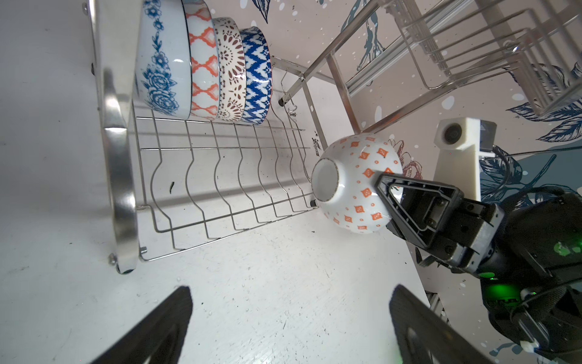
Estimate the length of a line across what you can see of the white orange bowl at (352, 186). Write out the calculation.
Real size: about 10.2 cm
Edges: (344, 227), (367, 133)
Size in the image = sqrt((367 - 344)^2 + (227 - 133)^2) = 97 px
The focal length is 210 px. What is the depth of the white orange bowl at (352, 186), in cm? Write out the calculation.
Distance = focal length * real size / size in the image = 210 * 10.2 / 97 = 22.1 cm
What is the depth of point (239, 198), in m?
0.32
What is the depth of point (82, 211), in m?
0.21
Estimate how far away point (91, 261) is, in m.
0.20
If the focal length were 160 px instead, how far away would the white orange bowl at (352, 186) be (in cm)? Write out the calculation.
Distance = focal length * real size / size in the image = 160 * 10.2 / 97 = 16.8 cm
